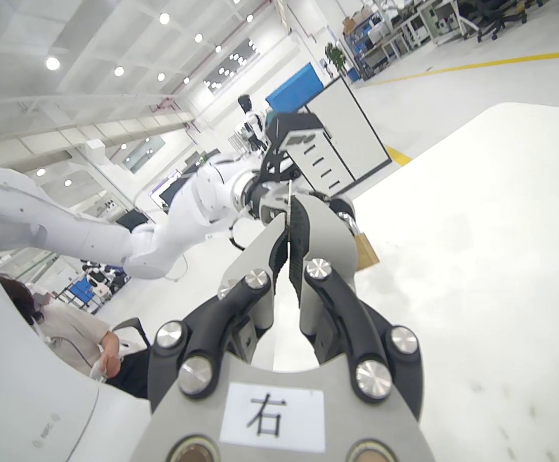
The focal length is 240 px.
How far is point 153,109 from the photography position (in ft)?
18.028

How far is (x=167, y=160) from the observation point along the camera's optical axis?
5.427 metres

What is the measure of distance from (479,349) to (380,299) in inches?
4.95

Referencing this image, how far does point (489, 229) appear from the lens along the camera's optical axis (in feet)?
0.958

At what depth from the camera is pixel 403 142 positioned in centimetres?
227.0

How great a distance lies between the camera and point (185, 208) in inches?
16.79

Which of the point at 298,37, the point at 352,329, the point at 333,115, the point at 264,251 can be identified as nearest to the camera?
the point at 352,329

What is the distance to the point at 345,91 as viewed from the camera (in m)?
1.764

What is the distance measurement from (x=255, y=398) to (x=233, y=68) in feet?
22.057

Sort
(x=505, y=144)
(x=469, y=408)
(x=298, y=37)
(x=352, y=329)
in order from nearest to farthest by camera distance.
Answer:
(x=352, y=329)
(x=469, y=408)
(x=505, y=144)
(x=298, y=37)

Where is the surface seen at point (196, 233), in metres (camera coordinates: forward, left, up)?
(0.450, 0.155, -0.004)

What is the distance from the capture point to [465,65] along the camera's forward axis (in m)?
2.647

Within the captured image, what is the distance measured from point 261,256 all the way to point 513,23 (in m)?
4.543

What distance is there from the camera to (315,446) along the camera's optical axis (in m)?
0.051

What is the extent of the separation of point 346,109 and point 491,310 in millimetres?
1913

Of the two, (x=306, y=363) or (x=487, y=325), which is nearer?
(x=487, y=325)

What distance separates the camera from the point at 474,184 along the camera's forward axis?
36.0cm

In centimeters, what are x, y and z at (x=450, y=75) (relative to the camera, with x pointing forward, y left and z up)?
(269.8, -204.5, 183.8)

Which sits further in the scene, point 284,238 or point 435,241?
point 435,241

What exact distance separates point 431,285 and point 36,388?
507 mm

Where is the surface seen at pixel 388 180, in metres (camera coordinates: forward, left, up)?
(0.551, -0.250, 0.116)

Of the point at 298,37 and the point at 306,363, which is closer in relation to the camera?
the point at 306,363

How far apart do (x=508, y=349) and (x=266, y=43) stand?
22.110 ft
